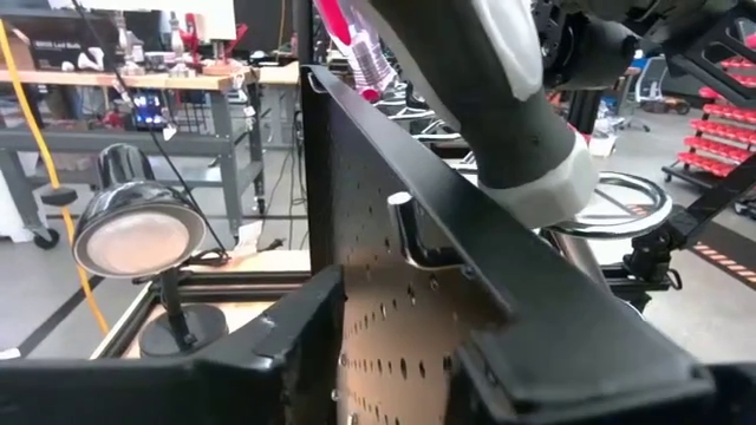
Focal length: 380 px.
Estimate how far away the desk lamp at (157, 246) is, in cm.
43.4
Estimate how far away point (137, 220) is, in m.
0.411
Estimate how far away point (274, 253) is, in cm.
92.9
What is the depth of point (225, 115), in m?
2.306
